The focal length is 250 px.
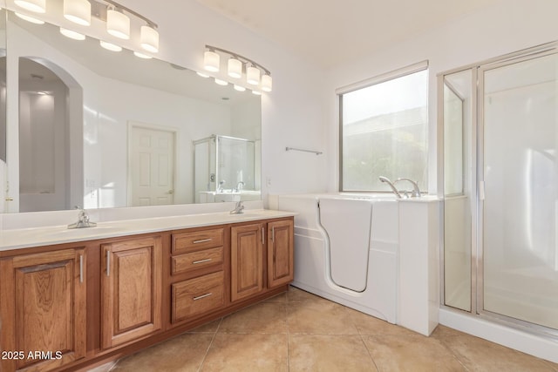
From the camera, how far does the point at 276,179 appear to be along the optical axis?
9.42ft

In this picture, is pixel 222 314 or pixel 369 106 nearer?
pixel 222 314

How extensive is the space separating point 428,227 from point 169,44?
246 cm

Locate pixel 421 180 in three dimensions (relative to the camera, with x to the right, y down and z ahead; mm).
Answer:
(1500, -55, 2611)

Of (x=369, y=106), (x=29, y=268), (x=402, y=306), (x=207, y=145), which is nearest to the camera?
(x=29, y=268)

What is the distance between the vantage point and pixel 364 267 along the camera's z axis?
6.81 ft

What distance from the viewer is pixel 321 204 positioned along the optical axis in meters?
2.39

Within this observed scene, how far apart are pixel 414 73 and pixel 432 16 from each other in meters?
0.53

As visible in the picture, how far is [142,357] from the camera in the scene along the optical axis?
4.93 ft

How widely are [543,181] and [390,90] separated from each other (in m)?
1.66

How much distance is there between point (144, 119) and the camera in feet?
6.33

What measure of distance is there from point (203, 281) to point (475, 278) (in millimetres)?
2039

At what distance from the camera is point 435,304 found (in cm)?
188

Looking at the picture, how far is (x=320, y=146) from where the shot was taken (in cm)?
340

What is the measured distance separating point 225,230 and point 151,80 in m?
1.33

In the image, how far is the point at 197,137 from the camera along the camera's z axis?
2203 millimetres

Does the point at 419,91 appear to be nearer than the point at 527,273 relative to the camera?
No

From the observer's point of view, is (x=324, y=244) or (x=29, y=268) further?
(x=324, y=244)

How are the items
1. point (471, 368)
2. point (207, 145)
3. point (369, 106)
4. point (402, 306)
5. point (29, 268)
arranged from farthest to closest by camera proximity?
point (369, 106)
point (207, 145)
point (402, 306)
point (471, 368)
point (29, 268)

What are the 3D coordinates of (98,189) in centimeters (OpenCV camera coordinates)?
(-125, 2, 172)

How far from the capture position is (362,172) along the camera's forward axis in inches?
125

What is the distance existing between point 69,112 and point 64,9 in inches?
25.2

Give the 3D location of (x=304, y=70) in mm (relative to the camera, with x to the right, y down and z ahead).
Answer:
(329, -1485, 3180)
